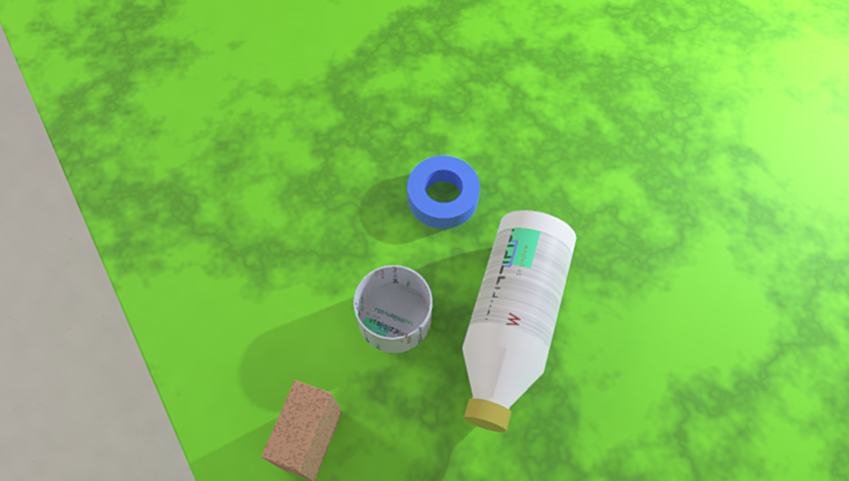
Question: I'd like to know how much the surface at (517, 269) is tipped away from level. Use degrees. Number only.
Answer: 16

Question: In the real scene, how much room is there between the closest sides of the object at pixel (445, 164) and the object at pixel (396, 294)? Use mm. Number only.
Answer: 56

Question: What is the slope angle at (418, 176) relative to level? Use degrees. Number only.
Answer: 1

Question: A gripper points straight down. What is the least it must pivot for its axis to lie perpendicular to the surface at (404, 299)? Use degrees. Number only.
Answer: 0

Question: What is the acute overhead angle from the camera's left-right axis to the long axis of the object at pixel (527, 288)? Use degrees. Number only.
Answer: 72

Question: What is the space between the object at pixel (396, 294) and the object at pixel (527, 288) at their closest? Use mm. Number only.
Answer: 29

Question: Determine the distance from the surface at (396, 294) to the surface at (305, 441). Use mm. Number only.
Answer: 146

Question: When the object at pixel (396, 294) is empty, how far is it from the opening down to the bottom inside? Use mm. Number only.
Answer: 33

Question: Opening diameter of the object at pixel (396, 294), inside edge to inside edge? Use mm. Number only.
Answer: 55

